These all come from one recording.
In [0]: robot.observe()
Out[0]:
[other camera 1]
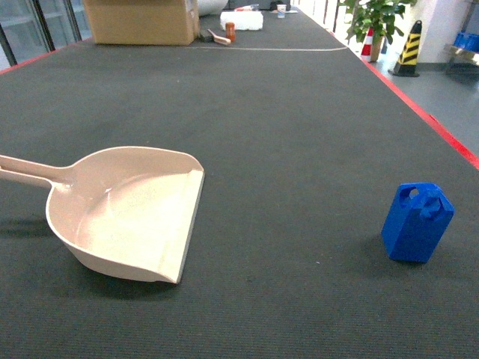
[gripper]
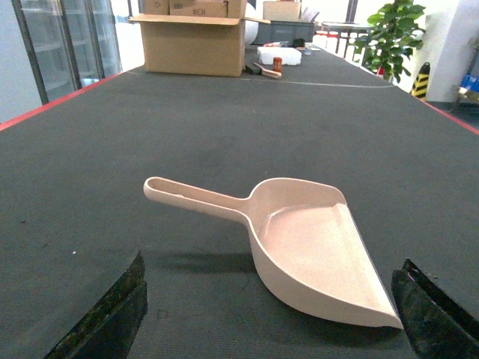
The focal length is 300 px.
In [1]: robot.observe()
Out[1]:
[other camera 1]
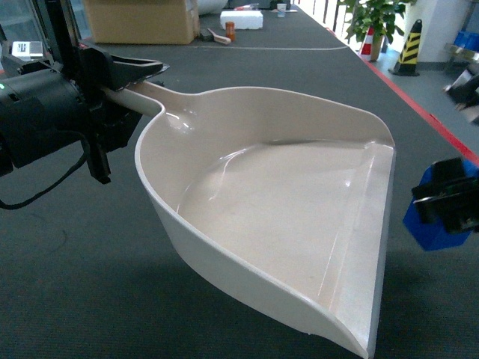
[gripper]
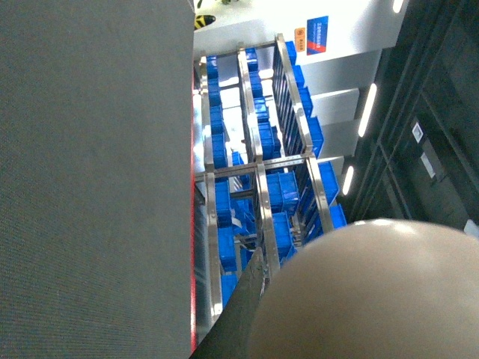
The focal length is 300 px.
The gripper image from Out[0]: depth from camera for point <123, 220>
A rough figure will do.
44 cm from the camera.
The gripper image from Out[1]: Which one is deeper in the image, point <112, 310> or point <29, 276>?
The more distant is point <112, 310>.
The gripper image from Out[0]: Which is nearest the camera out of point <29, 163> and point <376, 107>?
The closer one is point <29, 163>.
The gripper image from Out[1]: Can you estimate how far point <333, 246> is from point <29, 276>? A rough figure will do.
That's roughly 23 cm.
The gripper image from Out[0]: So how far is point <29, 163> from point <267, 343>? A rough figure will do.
I get 57 cm.
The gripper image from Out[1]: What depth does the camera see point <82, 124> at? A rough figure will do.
Close to 32 cm.
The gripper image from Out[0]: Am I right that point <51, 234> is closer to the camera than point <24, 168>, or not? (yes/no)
yes
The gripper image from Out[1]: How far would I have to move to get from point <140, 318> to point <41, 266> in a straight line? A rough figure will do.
approx 17 cm
